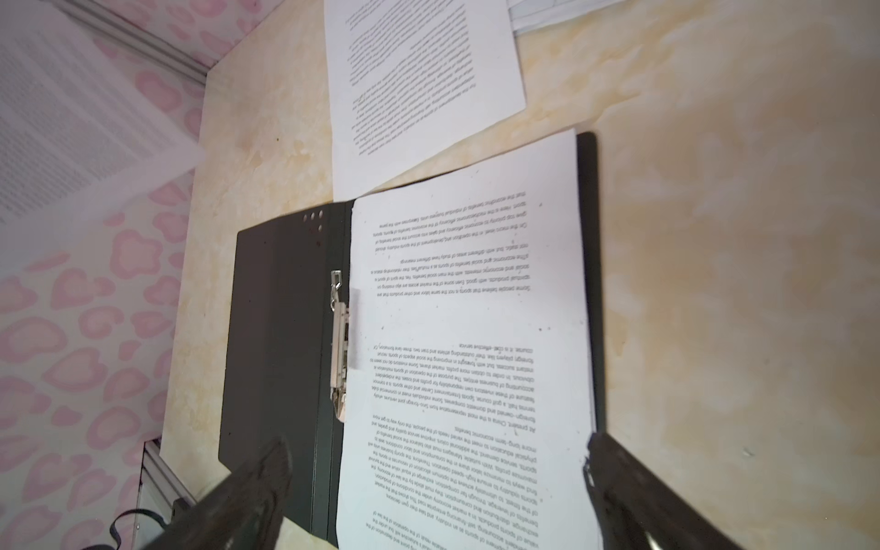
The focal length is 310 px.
**Question:** Which sideways direction should the gripper take to line up with the metal clip?
**Answer:** left

**Question:** If we drive the gripper forward 0.07 m, do the fingertips go past the point where they'd be even with the metal clip?
**Answer:** No.

